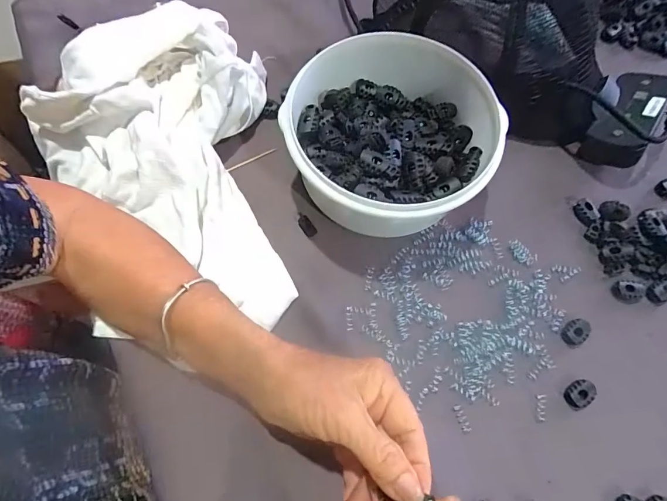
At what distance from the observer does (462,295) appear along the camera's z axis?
318mm

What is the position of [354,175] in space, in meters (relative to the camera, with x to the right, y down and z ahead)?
(0.016, -0.055, 0.286)

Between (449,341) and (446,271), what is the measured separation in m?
0.06

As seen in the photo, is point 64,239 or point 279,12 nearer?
point 64,239

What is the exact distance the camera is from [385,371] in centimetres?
25.2

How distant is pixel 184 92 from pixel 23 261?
0.622ft

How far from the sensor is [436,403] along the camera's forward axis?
0.950ft

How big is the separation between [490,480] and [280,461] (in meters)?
0.15

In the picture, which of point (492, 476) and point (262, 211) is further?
point (262, 211)

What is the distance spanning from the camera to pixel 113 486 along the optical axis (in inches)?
9.71

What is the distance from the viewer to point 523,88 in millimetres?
337

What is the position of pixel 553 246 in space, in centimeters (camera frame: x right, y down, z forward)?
(18.9, -0.4, 33.5)

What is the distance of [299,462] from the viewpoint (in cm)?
27.5

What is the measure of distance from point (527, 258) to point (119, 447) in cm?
34.6

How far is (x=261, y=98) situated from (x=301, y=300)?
0.19 meters

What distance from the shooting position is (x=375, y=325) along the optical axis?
0.31 metres

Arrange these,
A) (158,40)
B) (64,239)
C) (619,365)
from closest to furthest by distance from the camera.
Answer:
(64,239)
(619,365)
(158,40)

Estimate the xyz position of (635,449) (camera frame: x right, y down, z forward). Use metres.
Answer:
(0.218, 0.144, 0.281)

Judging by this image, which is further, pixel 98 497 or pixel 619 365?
pixel 619 365

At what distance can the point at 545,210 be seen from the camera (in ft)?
1.15

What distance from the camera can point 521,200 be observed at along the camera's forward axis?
35.0 centimetres

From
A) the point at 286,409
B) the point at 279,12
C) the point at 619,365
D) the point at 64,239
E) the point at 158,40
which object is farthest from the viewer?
the point at 279,12

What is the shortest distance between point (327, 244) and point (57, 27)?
364 mm
